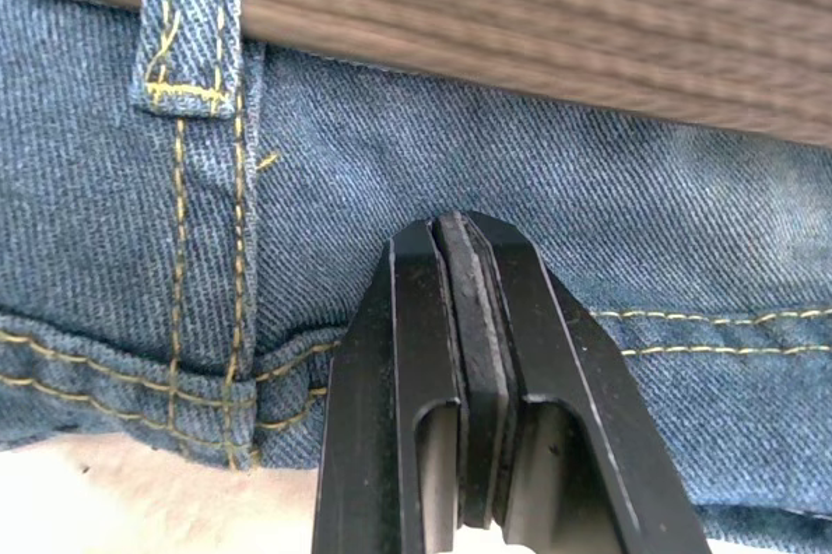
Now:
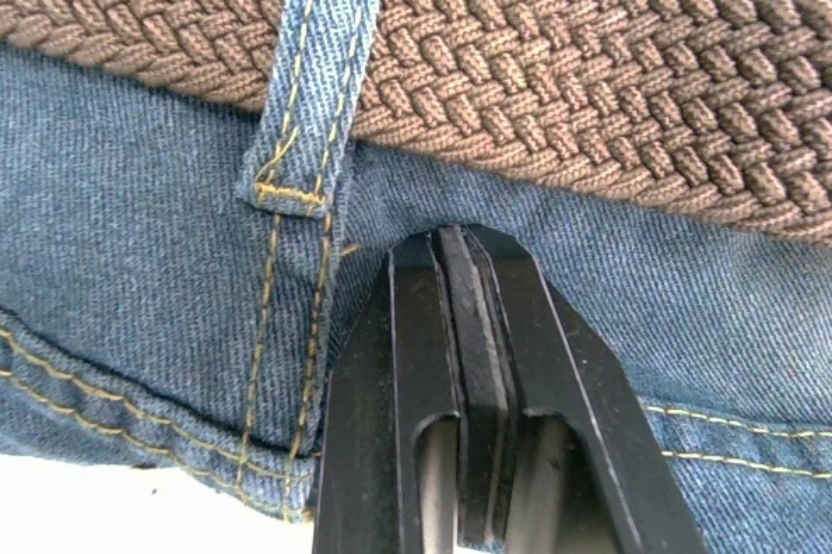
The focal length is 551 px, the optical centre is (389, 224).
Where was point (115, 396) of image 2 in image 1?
[18, 338]
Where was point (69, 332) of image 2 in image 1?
out of view
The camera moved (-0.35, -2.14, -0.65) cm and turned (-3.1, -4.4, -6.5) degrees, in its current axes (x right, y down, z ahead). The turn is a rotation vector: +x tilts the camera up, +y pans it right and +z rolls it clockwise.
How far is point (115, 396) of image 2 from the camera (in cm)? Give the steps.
In image 1: (18, 338)
Lens distortion: small
With the camera's turn undone = (18, 338) rotated by (3.1, 4.4, 6.5) degrees = (71, 265)
Shift in y = 265 - 396 = -131 px
Pixels from centre = 265 - 224 = 41 px
Depth = (focal length × move down - pixels from centre × move ahead) / shift = (551 × (-2.14) - 41 × (-0.65)) / (-131) = (-1179.14 - (-26.65)) / (-131) = -1152.49 / (-131) = 8.8 cm
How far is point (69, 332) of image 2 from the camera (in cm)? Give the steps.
In image 1: out of view, so can't triangulate
Estimated depth ≈ 8.6 cm
